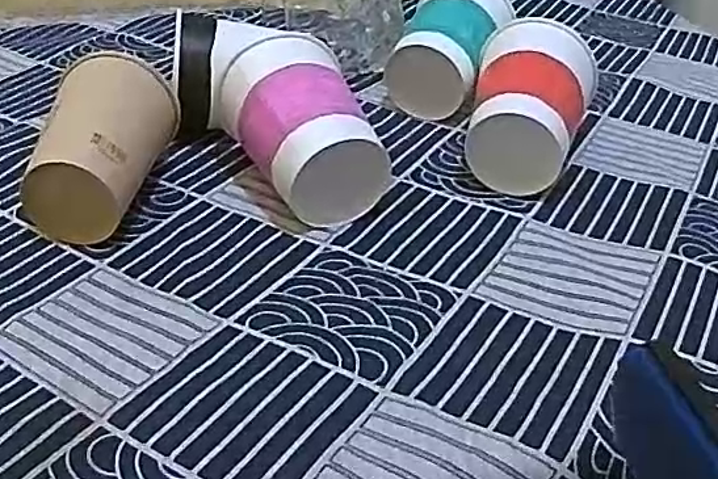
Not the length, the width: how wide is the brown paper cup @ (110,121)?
56 millimeters
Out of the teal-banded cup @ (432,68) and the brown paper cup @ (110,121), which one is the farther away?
The teal-banded cup
